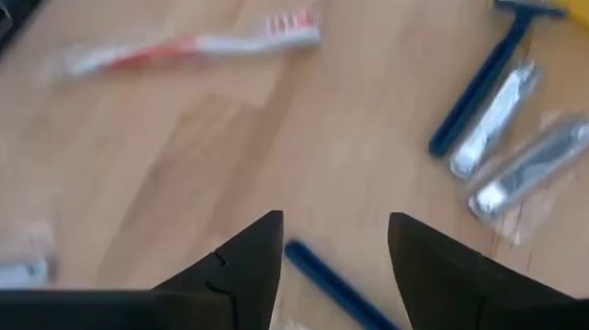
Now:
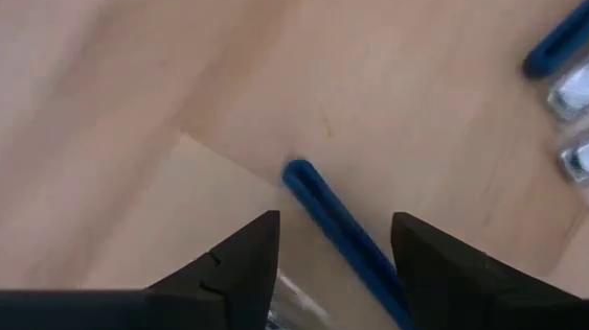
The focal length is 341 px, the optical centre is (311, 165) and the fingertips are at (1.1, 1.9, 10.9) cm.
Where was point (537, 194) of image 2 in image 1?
[459, 233]
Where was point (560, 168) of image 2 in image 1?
[471, 213]
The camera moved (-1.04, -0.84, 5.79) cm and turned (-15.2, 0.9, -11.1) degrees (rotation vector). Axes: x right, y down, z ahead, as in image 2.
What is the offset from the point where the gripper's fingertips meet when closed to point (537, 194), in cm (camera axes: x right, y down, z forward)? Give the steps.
Match in image 1: (459, 233)
Lens distortion: small
With the camera's turn undone = (459, 233) rotated by (15.2, -0.9, 11.1) degrees = (442, 168)
Disparity in x = 442 − 537 = -95 px
Pixels from centre = 442 − 311 = 131 px
Depth = (focal length × move right − pixels from centre × move ahead) ÷ disparity = (341 × (-1.04) − 131 × 5.79) ÷ (-95) = (-354.64 − 758.49) ÷ (-95) = -1113.13 ÷ (-95) = 11.7 cm
Right of the camera = (x − centre x) × depth ÷ focal length = (537 − 311) × 11.7 ÷ 341 = 7.8 cm
Down from the camera = (y − centre y) × depth ÷ focal length = (194 − 165) × 11.7 ÷ 341 = 1.0 cm
From the fingertips = (right, down, depth) − fingertips = (7.8, 1.0, 11.7) − (1.1, 1.9, 10.9) = (6.7, -0.9, 0.8) cm
Would closing now pinch that exact spot? no
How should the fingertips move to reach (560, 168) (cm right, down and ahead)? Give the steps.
Match in image 1: (471, 213)
Lens distortion: small
With the camera's turn undone = (471, 213) rotated by (15.2, -0.9, 11.1) degrees = (459, 151)
Disparity in x = 459 − 560 = -101 px
Pixels from centre = 459 − 311 = 148 px
Depth = (focal length × move right − pixels from centre × move ahead) ÷ disparity = (341 × (-1.04) − 148 × 5.79) ÷ (-101) = (-354.64 − 856.92) ÷ (-101) = -1211.56 ÷ (-101) = 12.0 cm
Right of the camera = (x − centre x) × depth ÷ focal length = (560 − 311) × 12.0 ÷ 341 = 8.8 cm
Down from the camera = (y − centre y) × depth ÷ focal length = (168 − 165) × 12.0 ÷ 341 = 0.1 cm
From the fingertips = (right, down, depth) − fingertips = (8.8, 0.1, 12.0) − (1.1, 1.9, 10.9) = (7.7, -1.8, 1.1) cm
Would closing now pinch that exact spot? no
